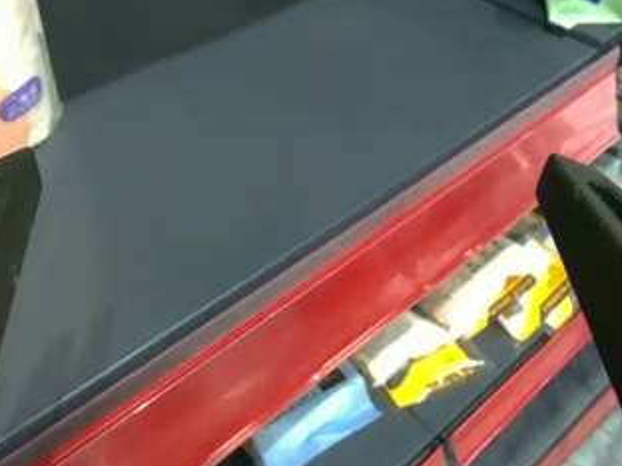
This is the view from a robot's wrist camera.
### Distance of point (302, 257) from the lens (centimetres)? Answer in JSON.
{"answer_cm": 23.4}

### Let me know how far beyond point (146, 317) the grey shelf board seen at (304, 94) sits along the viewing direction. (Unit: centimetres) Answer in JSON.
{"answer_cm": 9.0}

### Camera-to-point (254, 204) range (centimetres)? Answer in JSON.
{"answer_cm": 24.9}

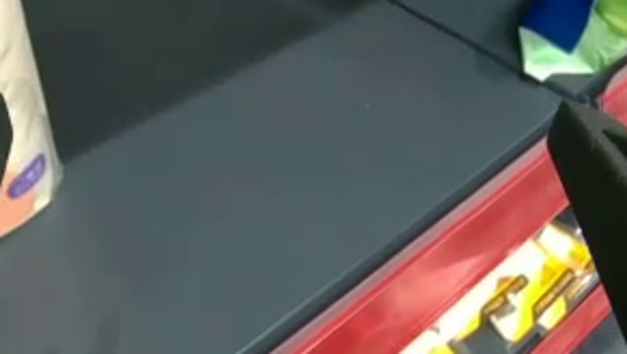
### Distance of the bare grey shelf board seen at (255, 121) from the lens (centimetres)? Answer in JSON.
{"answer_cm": 36.6}

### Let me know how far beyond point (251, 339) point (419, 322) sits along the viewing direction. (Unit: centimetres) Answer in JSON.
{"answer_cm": 5.2}

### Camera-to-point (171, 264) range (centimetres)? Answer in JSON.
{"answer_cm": 30.2}

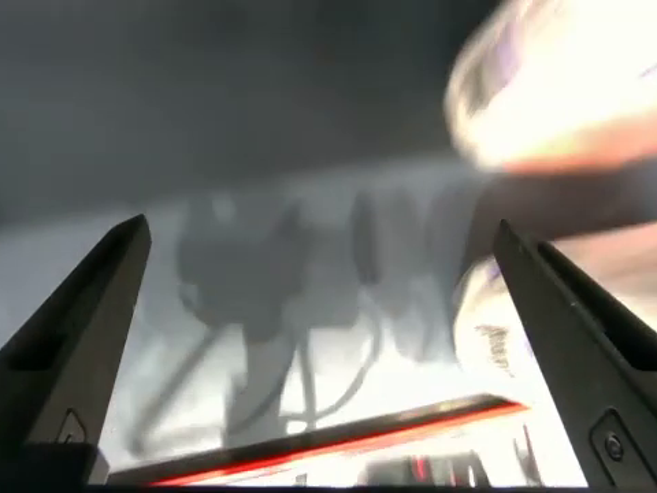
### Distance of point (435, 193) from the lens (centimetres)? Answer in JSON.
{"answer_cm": 27.2}

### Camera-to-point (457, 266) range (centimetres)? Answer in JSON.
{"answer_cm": 26.5}

